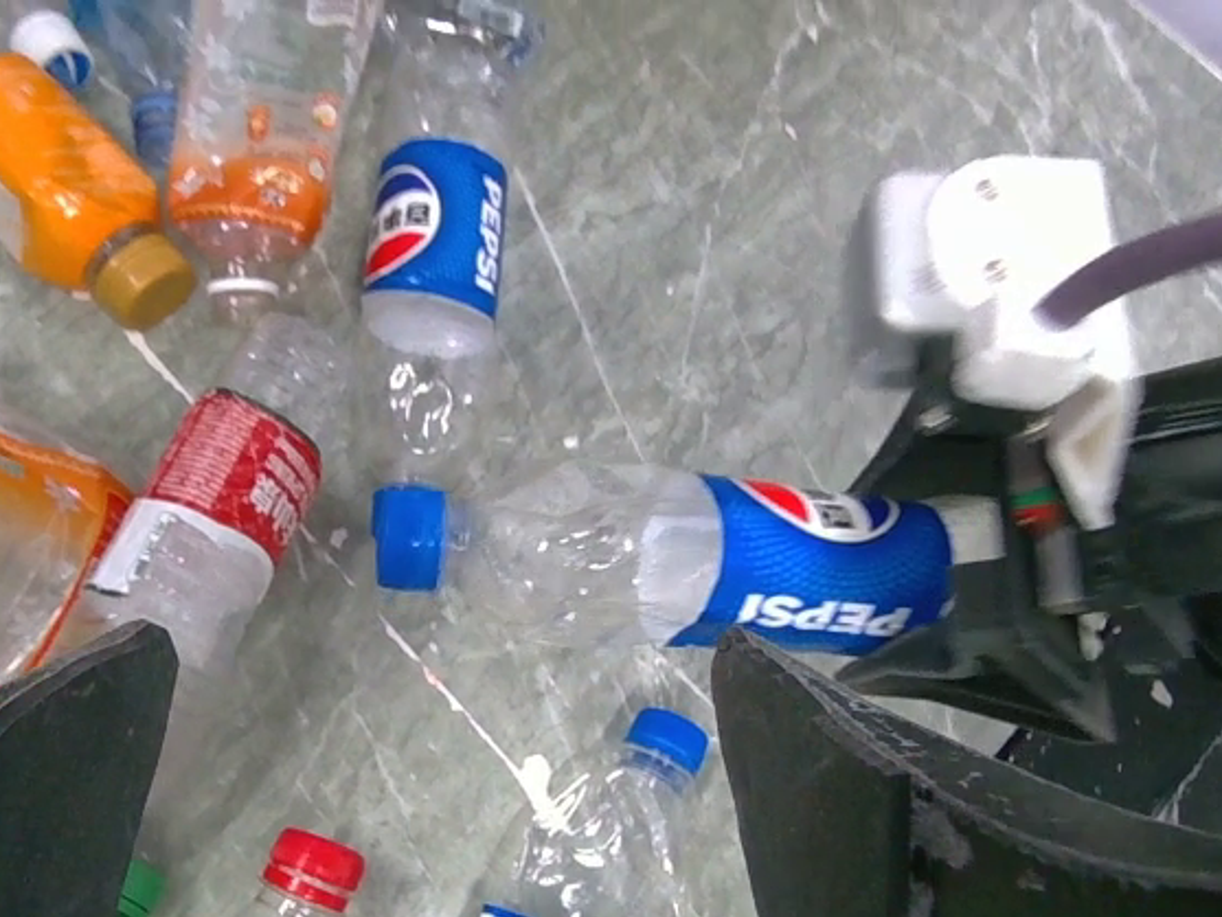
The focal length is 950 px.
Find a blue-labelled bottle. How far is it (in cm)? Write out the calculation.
Location: (606, 553)
Edge pixels: (682, 643), (688, 472)
Apparent span = sqrt((688 - 682)^2 + (643 - 472)^2) = 171 px
True span ≈ 5.0 cm
Distance = focal length * true span / apparent span = 950 * 5.0 / 171 = 27.8 cm
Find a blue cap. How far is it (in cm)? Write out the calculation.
Location: (663, 733)
Edge pixels: (634, 719), (705, 753)
Apparent span = sqrt((705 - 634)^2 + (753 - 719)^2) = 79 px
True span ≈ 3.0 cm
Distance = focal length * true span / apparent span = 950 * 3.0 / 79 = 36.1 cm
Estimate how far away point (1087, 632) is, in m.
0.224
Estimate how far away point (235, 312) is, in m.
0.409
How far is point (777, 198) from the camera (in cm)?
48.6
